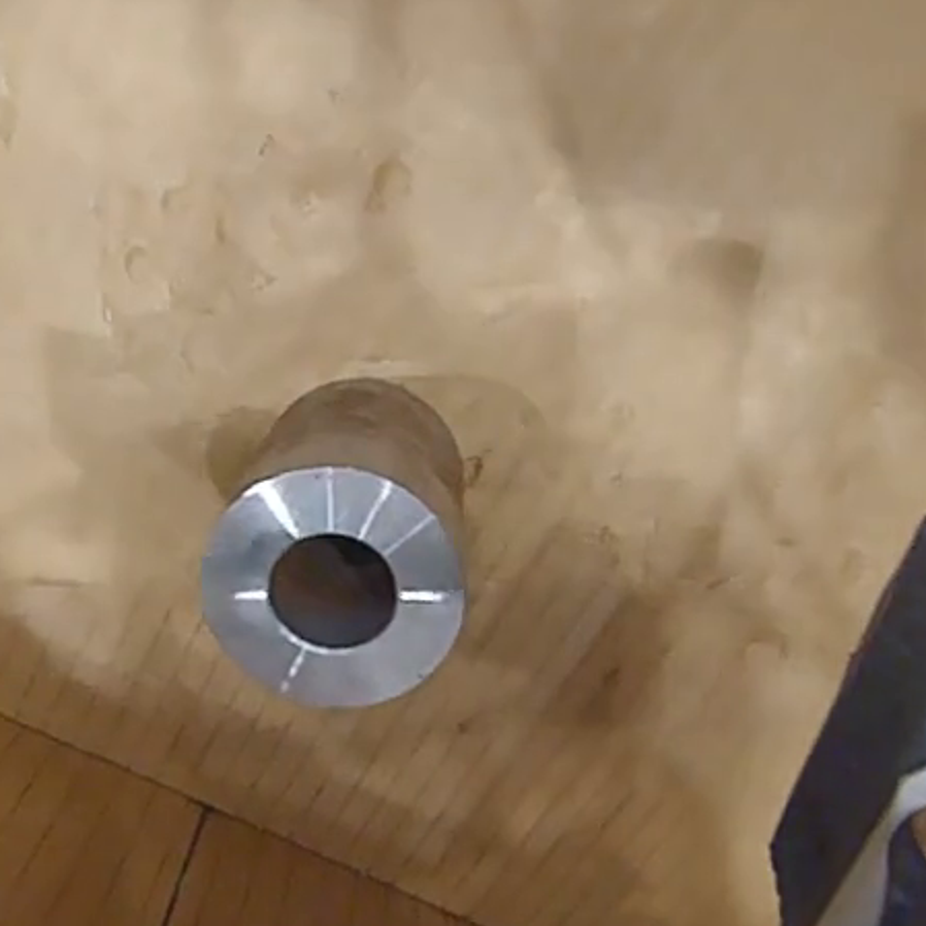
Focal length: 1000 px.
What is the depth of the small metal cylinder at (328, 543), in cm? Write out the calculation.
Real span ≈ 3.5 cm
Endpoints: (211, 543), (463, 543)
Span in the image = 463 − 211 = 252 px
Depth = focal length × real span ÷ span in the image = 1000 × 3.5 ÷ 252 = 13.9 cm
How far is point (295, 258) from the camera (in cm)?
17.6
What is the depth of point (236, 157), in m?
0.169
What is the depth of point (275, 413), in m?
0.186
